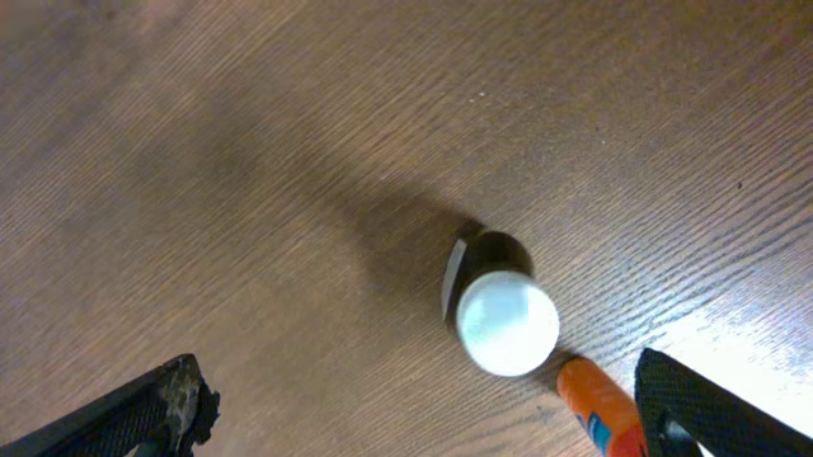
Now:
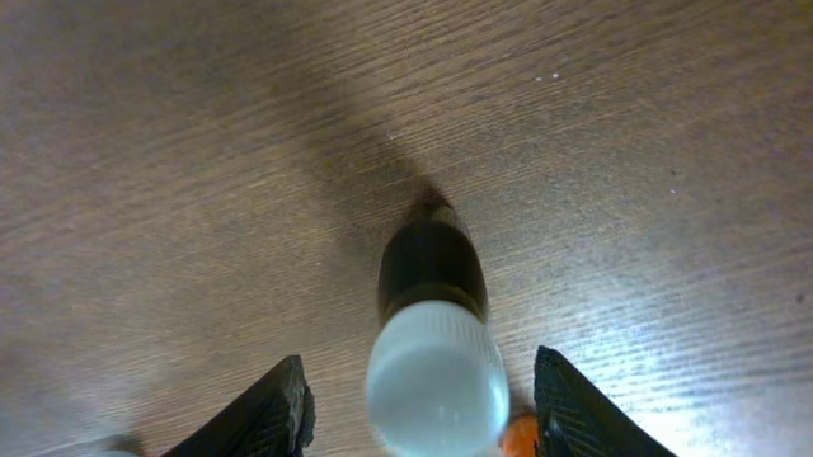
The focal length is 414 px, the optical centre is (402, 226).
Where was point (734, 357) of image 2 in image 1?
[714, 251]
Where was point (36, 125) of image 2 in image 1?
[128, 260]
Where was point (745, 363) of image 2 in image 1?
[724, 253]
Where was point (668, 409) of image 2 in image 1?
[683, 314]
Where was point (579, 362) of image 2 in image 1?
[593, 300]
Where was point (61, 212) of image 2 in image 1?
[158, 320]
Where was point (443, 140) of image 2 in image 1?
[420, 166]
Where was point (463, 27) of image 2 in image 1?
[405, 86]
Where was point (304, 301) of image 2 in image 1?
[358, 326]
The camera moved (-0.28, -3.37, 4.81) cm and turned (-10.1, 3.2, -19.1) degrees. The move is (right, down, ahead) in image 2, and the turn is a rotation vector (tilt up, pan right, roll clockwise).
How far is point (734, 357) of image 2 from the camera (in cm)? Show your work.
Match in image 1: (714, 251)
Lens distortion: small
With the camera's turn undone = (714, 251) rotated by (10.1, -3.2, 19.1) degrees = (663, 272)
Parallax in y = 272 − 357 = -85 px
Pixels from centre = 272 − 226 = 46 px
Depth = (focal length × move down − pixels from centre × move ahead) ÷ parallax = (414 × (-3.37) − 46 × 4.81) ÷ (-85) = (-1395.18 − 221.26) ÷ (-85) = -1616.44 ÷ (-85) = 19.0 cm
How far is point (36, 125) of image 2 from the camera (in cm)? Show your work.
Match in image 1: (128, 260)
Lens distortion: small
With the camera's turn undone = (128, 260) rotated by (10.1, -3.2, 19.1) degrees = (104, 87)
Parallax in x = 104 − 36 = 68 px
Pixels from centre = 104 − 402 = -298 px
Depth = (focal length × move right − pixels from centre × move ahead) ÷ parallax = (414 × (-0.28) − (-298) × 4.81) ÷ 68 = (-115.92 − (-1433.38)) ÷ 68 = 1317.46 ÷ 68 = 19.4 cm
